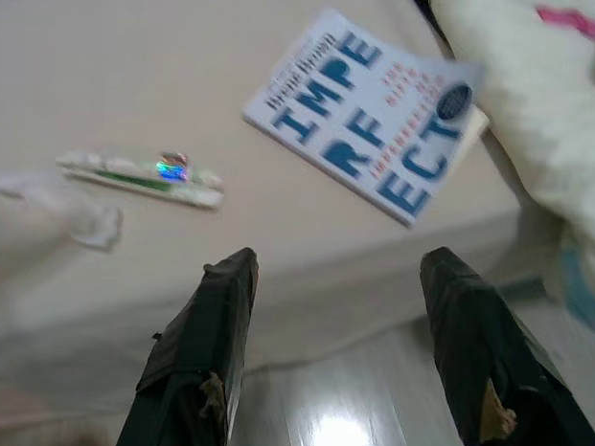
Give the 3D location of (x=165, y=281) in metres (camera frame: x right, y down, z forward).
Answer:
(-0.108, 0.048, 0.317)

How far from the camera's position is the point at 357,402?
2.137 ft

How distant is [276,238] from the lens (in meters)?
0.330

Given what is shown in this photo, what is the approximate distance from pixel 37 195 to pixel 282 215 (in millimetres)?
210

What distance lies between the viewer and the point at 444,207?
1.122 feet

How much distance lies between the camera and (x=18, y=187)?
333 mm

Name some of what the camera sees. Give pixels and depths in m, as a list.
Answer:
- crumpled scrap (71, 208): 0.328 m

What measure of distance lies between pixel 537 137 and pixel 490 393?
0.331 m

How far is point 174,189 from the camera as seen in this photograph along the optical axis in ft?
1.114

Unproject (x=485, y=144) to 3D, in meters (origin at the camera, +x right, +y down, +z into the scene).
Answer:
(0.181, -0.076, 0.368)

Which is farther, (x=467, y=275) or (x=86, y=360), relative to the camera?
(x=86, y=360)

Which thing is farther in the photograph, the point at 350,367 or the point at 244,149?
the point at 350,367

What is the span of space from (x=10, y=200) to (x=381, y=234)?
32.0cm

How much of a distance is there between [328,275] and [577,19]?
0.358 meters

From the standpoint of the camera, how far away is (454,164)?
334mm

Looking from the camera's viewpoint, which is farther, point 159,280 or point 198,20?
point 198,20

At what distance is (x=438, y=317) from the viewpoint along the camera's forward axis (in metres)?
0.092

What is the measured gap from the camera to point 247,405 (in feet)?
2.128
